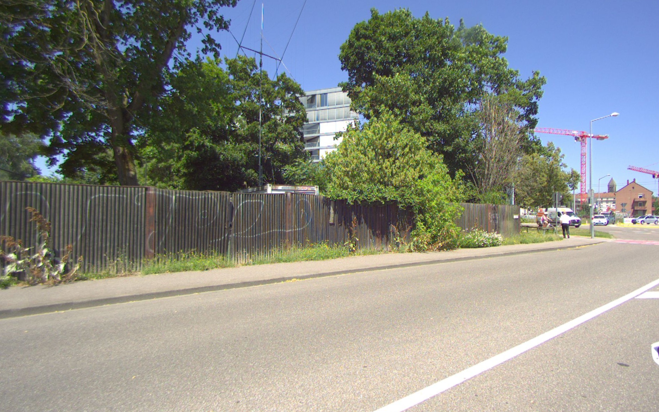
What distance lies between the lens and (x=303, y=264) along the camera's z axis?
950cm

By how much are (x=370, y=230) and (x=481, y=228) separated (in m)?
7.25

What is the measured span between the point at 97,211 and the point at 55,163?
12.9 m

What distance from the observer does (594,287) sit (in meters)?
7.00

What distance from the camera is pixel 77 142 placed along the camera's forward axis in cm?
1714

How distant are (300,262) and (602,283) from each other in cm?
718

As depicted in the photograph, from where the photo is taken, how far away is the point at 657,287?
23.0 ft

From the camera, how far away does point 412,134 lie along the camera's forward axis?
17484mm

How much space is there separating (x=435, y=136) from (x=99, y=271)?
18.8 metres

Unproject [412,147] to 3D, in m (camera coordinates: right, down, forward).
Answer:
(4.20, -2.83, 17.64)

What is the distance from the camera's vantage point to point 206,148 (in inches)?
1065

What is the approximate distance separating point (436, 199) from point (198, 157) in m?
19.5

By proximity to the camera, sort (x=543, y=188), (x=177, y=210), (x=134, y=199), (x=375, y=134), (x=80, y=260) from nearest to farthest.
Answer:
(x=80, y=260) < (x=134, y=199) < (x=177, y=210) < (x=375, y=134) < (x=543, y=188)

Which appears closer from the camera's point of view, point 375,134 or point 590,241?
point 375,134

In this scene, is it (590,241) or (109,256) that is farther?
(590,241)

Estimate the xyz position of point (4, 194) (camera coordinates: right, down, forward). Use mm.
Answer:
(-6694, -222, 7198)

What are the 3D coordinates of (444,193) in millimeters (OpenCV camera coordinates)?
(5611, -571, 16844)

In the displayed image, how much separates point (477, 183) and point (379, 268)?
1377 centimetres

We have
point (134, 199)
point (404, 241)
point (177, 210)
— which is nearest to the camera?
point (134, 199)

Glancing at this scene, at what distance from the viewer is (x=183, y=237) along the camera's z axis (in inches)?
364

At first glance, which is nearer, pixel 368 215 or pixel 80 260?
pixel 80 260

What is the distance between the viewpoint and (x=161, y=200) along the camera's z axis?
29.0 feet

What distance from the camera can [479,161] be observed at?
2298 centimetres
